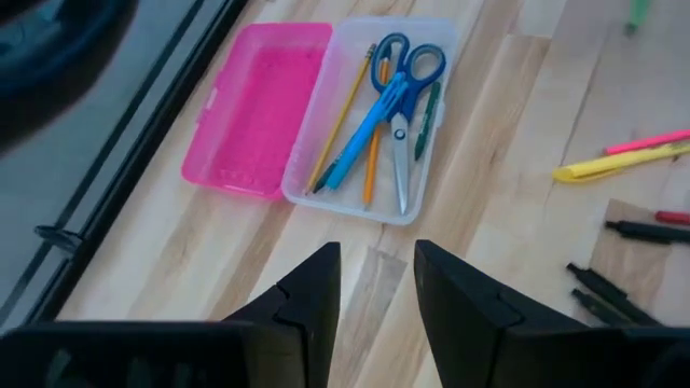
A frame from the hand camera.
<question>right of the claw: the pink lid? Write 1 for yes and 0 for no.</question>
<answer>0</answer>
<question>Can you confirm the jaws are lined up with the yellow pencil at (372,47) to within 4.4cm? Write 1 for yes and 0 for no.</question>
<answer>0</answer>
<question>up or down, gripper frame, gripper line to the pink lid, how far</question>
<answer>up by 0.2cm</answer>
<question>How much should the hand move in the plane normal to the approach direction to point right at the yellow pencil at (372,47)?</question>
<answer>right by 1.7cm / up by 7.9cm</answer>
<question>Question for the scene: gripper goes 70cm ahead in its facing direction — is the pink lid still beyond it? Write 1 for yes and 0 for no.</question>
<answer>0</answer>
